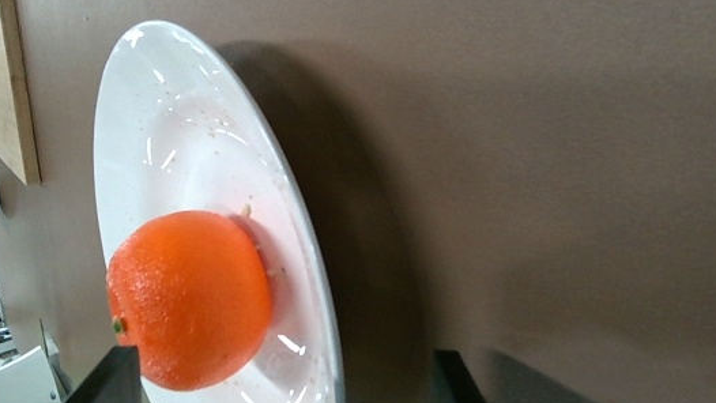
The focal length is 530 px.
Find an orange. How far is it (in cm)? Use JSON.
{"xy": [187, 278], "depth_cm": 19.9}
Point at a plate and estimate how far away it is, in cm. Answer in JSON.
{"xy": [183, 136], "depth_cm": 26.1}
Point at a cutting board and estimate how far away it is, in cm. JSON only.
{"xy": [8, 123], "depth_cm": 64.1}
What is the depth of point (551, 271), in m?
0.132
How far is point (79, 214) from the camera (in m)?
0.502
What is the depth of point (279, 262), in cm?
22.1
